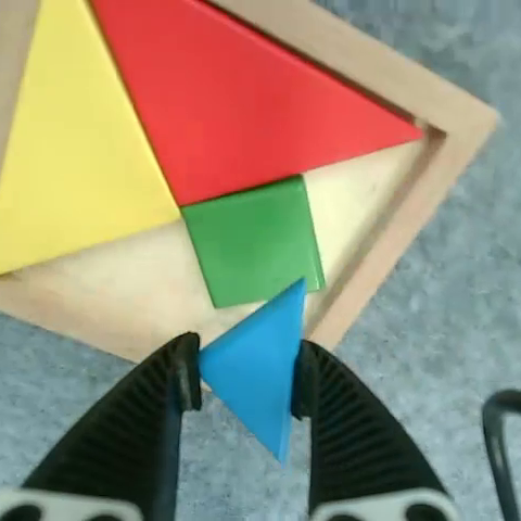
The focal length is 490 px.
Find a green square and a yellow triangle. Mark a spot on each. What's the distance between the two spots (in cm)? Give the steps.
Green square: pixel (253, 242), depth ~ 14.0 cm
Yellow triangle: pixel (72, 163), depth ~ 13.2 cm
Difference across the image ~ 5.3 cm
Depth difference = 14.0 - 13.2 = 0.8 cm
Straight-line distance = sqrt(difference across the image**2 + depth difference**2) = sqrt(5.3**2 + 0.8**2) = 5.4 cm
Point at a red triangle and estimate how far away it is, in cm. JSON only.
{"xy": [245, 98], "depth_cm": 12.1}
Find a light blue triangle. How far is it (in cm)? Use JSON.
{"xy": [253, 370], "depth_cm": 11.3}
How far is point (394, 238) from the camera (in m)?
0.138
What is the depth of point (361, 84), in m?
0.119
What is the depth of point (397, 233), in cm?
13.7
